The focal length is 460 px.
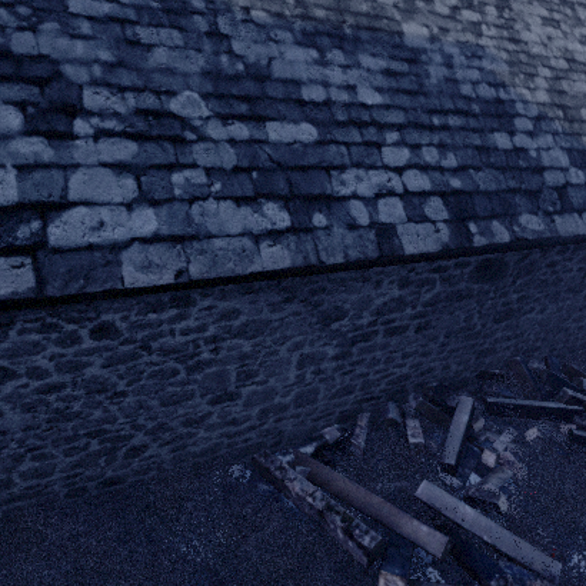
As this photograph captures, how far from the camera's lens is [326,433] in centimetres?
568

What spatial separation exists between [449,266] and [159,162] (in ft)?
11.1

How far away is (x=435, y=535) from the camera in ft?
14.3

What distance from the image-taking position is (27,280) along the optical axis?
3.04 m

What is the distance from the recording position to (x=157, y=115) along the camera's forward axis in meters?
3.81

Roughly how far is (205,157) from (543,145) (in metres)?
4.64

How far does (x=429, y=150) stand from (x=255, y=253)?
101 inches

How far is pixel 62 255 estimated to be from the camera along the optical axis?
10.5 ft

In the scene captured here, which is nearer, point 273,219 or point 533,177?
point 273,219

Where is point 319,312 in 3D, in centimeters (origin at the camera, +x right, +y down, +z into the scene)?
(26, 20, 471)

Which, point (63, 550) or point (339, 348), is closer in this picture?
point (63, 550)

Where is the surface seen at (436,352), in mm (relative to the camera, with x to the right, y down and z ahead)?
(1902, 791, 6149)

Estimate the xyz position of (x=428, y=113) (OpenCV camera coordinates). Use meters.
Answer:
(1.53, -2.04, 5.28)

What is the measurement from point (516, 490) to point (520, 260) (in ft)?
9.36

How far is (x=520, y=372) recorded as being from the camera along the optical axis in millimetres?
7084

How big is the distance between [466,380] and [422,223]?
326cm

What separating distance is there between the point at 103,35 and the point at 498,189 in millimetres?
4418

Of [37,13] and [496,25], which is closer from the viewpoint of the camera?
[37,13]

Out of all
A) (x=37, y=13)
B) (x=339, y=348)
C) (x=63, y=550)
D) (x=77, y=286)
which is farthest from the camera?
(x=339, y=348)

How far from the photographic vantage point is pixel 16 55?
3.44 metres

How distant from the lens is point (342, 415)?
5906 millimetres

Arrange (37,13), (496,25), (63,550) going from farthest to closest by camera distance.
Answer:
(496,25)
(63,550)
(37,13)

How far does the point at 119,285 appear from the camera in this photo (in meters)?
3.31
